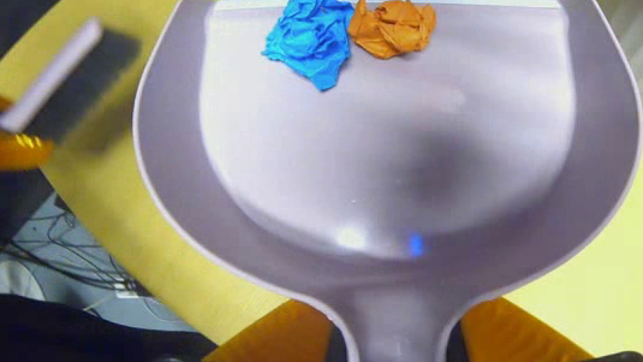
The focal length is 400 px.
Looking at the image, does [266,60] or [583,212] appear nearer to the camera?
[583,212]

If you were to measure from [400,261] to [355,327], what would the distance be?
0.148 ft

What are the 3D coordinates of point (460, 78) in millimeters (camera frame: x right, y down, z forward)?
(62, -51, 157)

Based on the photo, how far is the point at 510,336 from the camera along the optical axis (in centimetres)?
9.5

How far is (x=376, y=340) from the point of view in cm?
10.7

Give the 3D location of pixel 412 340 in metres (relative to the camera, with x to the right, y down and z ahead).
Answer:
(0.024, 0.056, 0.105)

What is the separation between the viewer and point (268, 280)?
125 millimetres

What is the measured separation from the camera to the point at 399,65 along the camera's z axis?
6.45 inches

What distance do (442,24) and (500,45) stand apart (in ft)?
0.098

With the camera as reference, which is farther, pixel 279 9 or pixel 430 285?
pixel 279 9

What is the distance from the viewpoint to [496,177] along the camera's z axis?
0.149 metres

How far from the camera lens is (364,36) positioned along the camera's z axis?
0.163 meters

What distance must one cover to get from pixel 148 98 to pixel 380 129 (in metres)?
0.101

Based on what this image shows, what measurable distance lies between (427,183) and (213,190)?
0.090 metres

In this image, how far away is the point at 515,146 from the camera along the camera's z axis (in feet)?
0.490

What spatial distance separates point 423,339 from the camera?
0.104 meters

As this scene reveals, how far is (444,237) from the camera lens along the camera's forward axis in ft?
0.490

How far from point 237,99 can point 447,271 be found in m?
0.126

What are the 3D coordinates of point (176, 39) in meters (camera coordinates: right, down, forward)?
(-0.072, -0.071, 0.161)
